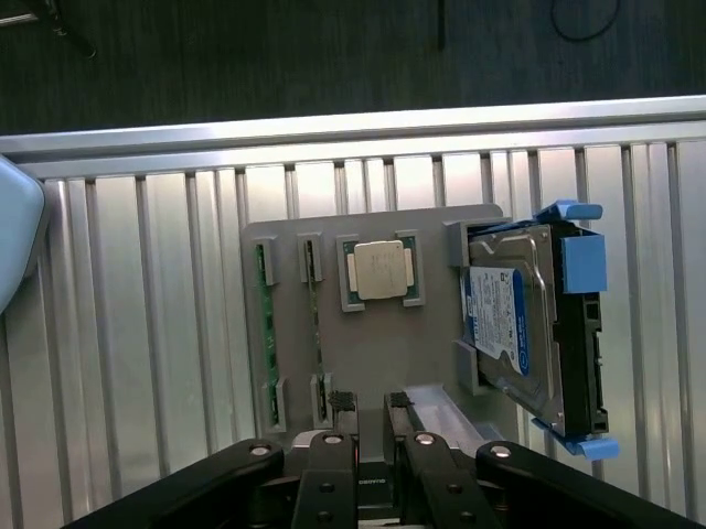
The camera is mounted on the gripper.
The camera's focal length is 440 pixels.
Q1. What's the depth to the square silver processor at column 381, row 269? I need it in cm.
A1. About 33.2 cm from the camera.

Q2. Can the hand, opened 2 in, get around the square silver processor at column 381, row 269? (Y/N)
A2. Y

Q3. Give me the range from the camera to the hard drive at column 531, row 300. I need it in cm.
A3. That's 22.1 cm.

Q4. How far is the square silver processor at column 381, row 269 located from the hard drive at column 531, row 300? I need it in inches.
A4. Best guess: 5.2 in.

